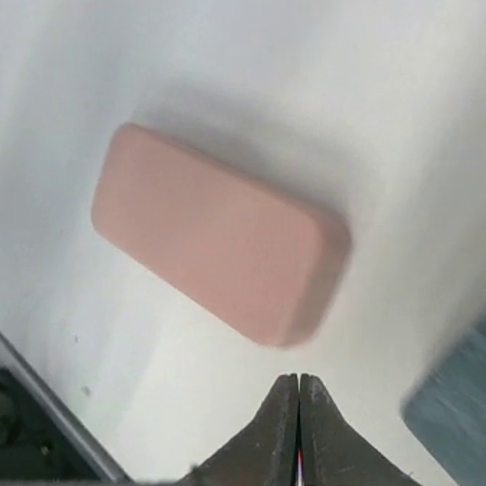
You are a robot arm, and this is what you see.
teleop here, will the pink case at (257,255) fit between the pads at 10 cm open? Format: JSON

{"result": true}

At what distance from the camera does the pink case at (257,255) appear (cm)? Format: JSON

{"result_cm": 27.1}

